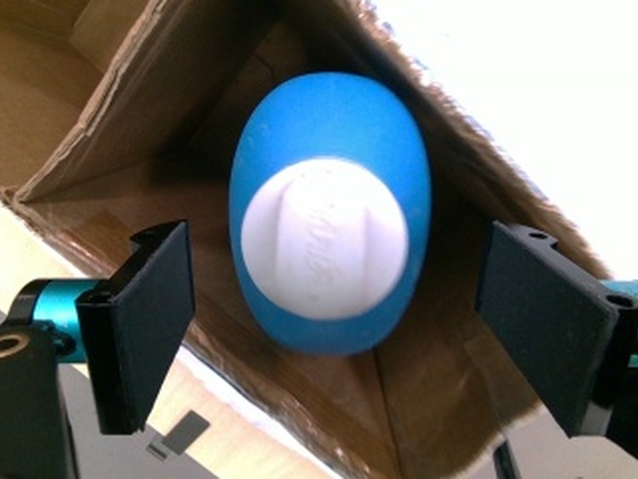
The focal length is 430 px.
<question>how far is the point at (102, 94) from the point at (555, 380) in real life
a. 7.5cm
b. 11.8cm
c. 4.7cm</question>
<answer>b. 11.8cm</answer>
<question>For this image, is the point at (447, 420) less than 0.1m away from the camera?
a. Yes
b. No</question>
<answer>b. No</answer>
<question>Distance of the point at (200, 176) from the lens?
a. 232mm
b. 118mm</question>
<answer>a. 232mm</answer>
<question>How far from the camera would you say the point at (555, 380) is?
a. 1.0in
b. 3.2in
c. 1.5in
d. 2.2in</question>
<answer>b. 3.2in</answer>
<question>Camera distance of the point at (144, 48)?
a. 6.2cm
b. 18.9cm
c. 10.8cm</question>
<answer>c. 10.8cm</answer>
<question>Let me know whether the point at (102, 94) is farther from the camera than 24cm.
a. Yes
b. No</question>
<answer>b. No</answer>
